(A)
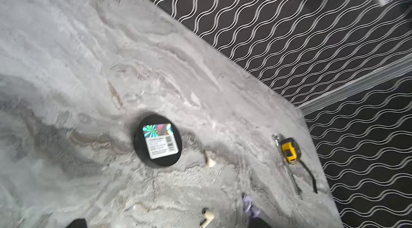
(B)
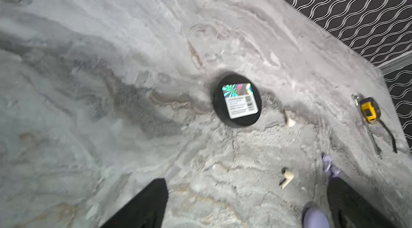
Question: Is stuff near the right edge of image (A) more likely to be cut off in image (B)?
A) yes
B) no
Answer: A

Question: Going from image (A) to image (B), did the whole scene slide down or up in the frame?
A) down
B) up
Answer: B

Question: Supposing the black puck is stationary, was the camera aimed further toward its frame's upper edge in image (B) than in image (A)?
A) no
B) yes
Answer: A

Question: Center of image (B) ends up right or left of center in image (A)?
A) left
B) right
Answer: A

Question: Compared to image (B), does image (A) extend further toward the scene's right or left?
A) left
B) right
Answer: B

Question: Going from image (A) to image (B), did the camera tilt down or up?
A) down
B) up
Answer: A

